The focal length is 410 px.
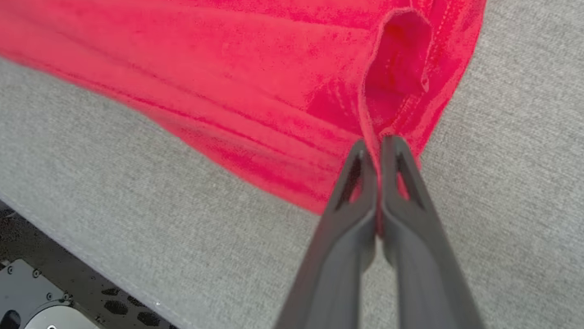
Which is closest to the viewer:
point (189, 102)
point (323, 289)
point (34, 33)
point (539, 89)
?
point (323, 289)

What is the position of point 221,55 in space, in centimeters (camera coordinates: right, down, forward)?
(-2.9, -4.6, 17.4)

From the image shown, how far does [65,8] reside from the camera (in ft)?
0.660

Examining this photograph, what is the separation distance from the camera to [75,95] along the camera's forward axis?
21.2 cm

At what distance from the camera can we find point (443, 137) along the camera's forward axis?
0.155m

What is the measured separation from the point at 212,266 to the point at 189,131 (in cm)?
6.0

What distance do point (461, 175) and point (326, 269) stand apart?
0.338ft

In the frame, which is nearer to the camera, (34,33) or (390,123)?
(390,123)

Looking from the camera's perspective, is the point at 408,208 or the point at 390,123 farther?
the point at 390,123

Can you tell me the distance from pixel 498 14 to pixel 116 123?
179mm

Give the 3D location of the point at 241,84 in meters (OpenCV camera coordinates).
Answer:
(-0.020, -0.033, 0.170)

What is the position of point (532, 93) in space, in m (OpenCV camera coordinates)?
(0.095, -0.028, 0.145)

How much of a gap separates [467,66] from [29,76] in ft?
0.702

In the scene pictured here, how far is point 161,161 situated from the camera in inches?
7.76

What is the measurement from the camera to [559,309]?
0.143 meters

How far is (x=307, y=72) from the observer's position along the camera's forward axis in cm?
16.0

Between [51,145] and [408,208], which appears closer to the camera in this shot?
[408,208]

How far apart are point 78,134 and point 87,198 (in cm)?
3.1

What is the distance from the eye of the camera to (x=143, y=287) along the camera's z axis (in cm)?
20.4

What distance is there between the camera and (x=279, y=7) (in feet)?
0.563

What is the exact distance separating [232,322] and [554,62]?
0.173 metres

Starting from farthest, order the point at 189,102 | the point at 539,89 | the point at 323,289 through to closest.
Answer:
the point at 189,102
the point at 539,89
the point at 323,289

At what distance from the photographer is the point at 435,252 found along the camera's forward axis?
70 millimetres
